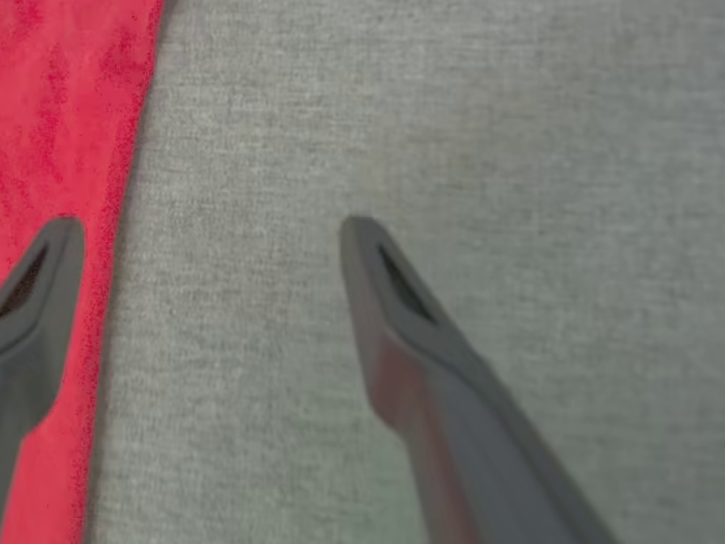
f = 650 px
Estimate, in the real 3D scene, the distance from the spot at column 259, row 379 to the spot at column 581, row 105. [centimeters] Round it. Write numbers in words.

Ten centimetres.

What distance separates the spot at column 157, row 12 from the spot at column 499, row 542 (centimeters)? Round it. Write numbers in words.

Fourteen centimetres.

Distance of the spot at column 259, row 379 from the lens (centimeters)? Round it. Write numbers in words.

Fifteen centimetres.

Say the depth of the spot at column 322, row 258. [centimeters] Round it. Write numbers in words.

Fifteen centimetres.

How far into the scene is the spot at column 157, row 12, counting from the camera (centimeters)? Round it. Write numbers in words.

Sixteen centimetres.

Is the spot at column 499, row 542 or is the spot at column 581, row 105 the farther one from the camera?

The spot at column 581, row 105.

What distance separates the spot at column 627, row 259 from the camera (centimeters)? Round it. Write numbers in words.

Sixteen centimetres.

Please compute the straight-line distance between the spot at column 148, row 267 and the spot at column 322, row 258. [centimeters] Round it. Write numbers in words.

Four centimetres.

